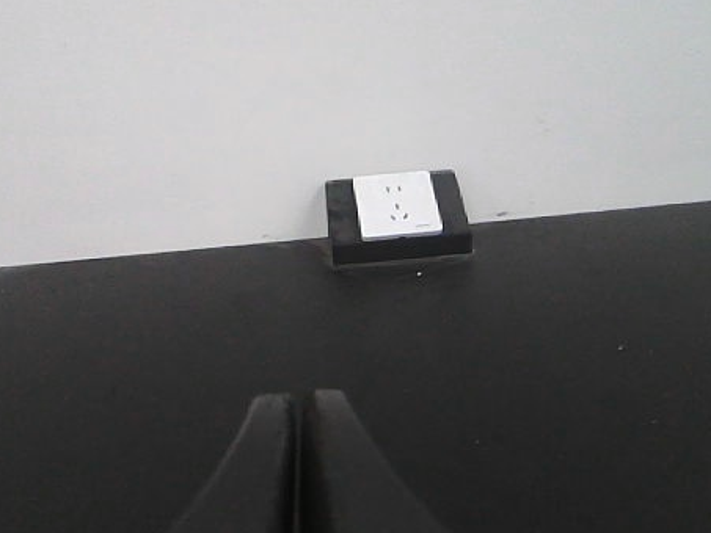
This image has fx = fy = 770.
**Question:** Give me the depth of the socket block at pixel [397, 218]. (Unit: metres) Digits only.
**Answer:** 0.814

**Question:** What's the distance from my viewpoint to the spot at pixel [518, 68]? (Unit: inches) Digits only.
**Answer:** 33.0

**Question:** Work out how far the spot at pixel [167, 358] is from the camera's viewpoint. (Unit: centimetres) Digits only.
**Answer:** 64.8

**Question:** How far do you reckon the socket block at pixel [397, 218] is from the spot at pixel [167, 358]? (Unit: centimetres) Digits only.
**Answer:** 29.2

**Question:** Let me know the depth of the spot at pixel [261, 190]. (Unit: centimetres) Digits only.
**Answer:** 86.1

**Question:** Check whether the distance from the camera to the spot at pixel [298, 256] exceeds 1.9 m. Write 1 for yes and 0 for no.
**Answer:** 0

